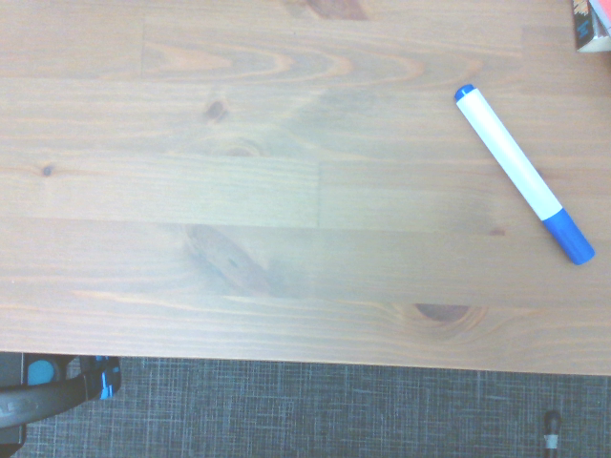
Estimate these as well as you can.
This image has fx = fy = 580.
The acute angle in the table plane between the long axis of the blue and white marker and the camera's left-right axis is 55 deg.
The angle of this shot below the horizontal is 88 deg.
